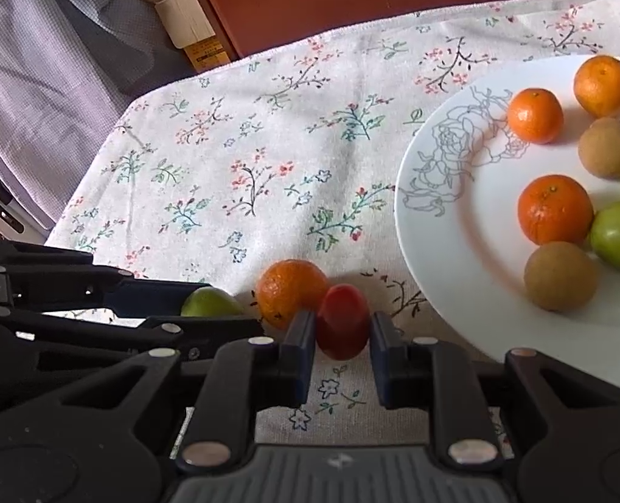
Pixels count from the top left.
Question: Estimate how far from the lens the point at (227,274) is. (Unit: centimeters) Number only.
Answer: 24.5

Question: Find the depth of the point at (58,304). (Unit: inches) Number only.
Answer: 7.2

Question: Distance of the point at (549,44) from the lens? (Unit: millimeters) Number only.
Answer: 256

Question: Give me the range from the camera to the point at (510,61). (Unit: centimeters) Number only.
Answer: 24.8

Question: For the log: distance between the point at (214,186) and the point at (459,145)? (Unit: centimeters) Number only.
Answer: 16.2

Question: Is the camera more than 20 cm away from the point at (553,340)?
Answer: No

